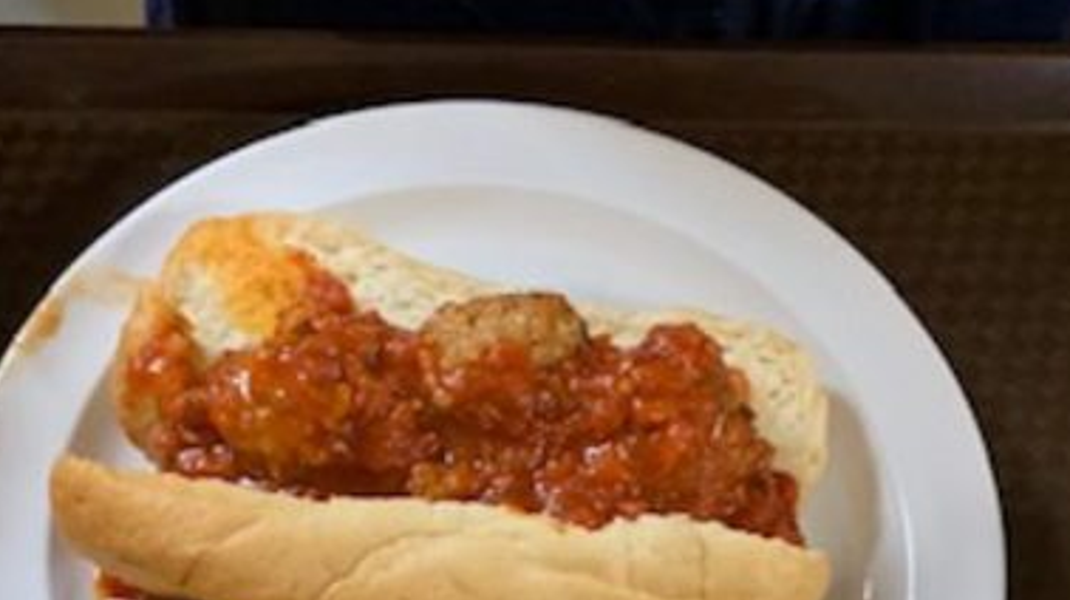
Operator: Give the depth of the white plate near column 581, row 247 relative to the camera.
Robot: I'd say 77.6cm.
